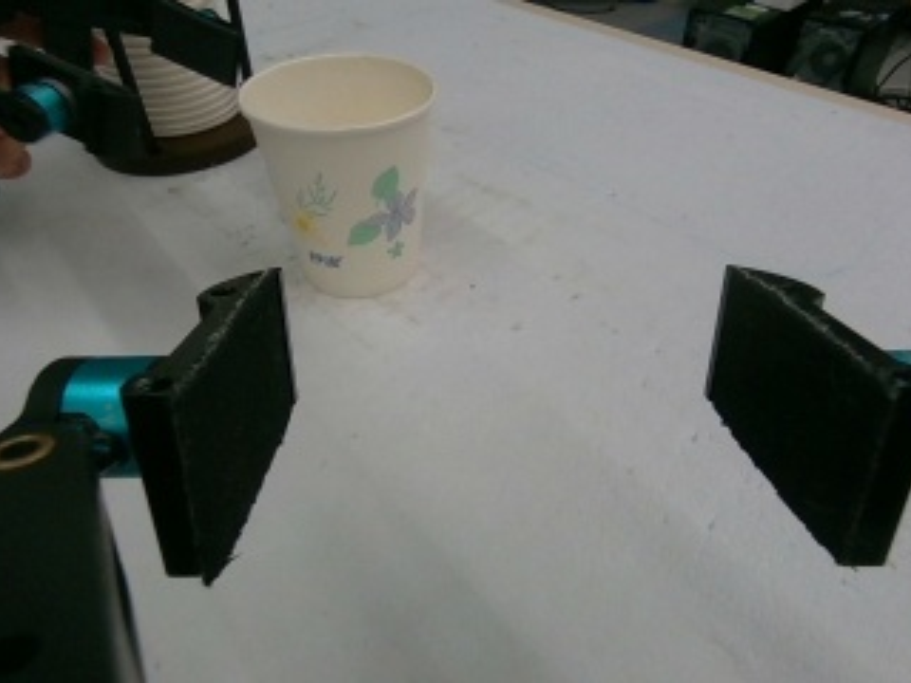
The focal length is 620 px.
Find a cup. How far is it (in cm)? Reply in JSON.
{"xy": [337, 106], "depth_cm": 25.9}
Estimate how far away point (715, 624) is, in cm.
16.9
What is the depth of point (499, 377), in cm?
23.5
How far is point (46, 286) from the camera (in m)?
0.277
